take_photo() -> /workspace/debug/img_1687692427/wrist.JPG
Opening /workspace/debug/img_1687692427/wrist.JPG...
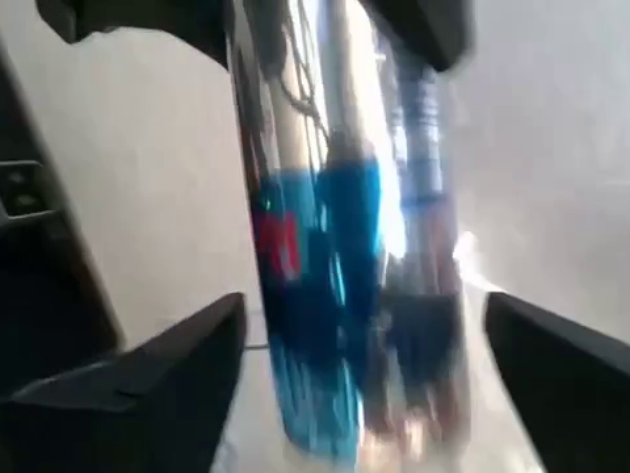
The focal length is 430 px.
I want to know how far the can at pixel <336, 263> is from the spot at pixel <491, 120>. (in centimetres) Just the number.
20.1

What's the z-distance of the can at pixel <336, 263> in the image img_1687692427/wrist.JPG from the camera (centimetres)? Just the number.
8.8

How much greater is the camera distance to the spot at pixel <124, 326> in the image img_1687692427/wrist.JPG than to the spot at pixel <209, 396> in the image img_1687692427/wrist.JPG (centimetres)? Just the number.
28.0

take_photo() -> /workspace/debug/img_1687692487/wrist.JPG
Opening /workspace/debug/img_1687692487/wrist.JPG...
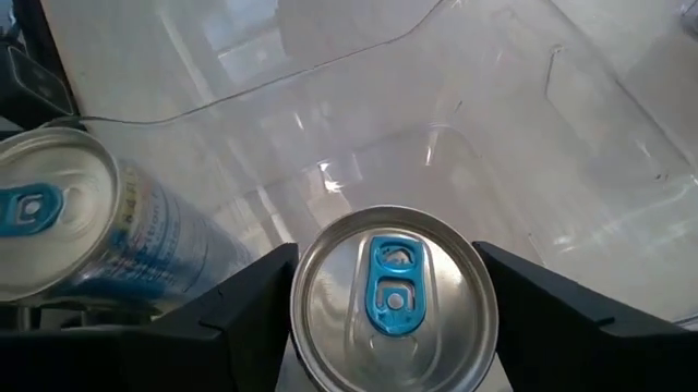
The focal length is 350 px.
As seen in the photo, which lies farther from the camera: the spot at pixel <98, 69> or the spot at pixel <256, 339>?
spot at pixel <98, 69>

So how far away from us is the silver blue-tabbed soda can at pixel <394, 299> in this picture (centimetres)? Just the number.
8.5

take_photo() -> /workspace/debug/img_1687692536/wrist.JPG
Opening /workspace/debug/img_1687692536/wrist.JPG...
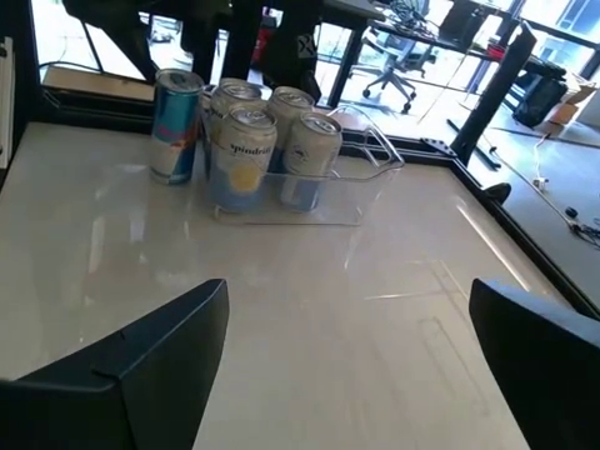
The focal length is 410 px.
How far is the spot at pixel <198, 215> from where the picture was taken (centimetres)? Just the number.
49.9

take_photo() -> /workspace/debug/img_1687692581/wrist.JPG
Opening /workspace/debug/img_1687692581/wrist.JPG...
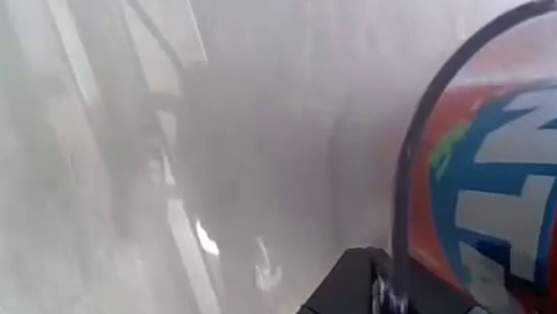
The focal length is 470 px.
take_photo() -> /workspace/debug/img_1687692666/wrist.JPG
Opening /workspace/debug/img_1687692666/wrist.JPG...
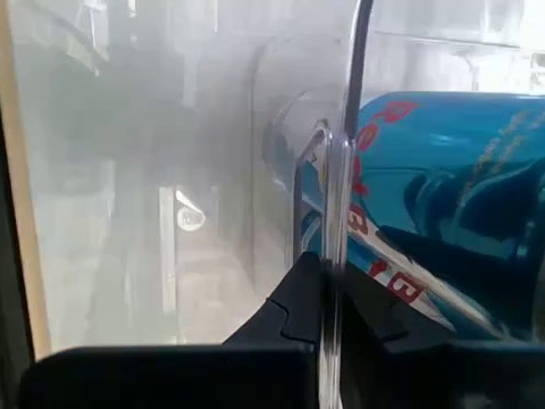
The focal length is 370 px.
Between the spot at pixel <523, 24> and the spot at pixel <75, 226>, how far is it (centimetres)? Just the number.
27.4

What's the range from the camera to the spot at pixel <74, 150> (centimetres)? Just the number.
16.3

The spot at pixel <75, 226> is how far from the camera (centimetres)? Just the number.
17.3

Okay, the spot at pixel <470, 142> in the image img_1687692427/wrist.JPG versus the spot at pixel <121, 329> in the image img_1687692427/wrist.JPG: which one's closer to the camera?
spot at pixel <470, 142> in the image img_1687692427/wrist.JPG

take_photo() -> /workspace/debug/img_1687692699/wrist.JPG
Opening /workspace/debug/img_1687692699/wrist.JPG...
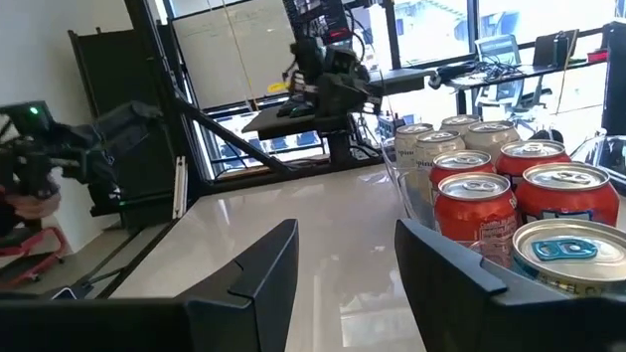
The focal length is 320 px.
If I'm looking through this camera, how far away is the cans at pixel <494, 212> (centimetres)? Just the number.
23.2

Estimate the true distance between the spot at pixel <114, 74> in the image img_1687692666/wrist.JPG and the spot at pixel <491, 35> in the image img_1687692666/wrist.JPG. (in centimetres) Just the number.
20.7

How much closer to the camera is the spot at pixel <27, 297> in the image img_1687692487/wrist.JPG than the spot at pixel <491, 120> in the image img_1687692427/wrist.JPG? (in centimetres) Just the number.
15.3

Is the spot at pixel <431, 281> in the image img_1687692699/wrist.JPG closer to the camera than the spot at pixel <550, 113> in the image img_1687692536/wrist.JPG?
Yep.

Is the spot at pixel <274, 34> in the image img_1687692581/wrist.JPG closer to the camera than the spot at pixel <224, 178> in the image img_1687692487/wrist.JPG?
Yep.

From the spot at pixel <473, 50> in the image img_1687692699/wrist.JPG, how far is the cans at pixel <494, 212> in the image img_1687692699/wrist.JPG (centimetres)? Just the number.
353.4

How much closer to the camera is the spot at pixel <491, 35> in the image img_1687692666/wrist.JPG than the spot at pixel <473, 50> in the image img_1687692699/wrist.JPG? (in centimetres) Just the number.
296.3

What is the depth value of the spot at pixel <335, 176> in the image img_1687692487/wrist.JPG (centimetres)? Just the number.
25.1

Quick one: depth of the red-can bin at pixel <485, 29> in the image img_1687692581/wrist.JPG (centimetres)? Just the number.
17.8

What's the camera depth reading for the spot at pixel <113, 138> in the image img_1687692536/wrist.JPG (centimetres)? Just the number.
56.9

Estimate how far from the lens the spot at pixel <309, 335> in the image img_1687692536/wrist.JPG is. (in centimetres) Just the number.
41.0

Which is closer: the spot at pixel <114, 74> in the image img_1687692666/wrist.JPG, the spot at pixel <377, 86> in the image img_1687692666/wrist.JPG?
spot at pixel <114, 74> in the image img_1687692666/wrist.JPG

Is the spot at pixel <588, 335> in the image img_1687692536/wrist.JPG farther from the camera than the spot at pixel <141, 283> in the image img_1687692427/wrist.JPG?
Nope.

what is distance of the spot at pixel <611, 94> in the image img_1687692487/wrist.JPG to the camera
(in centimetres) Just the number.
26.7

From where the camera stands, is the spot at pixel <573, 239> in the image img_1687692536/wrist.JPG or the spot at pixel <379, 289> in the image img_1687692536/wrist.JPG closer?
spot at pixel <379, 289> in the image img_1687692536/wrist.JPG

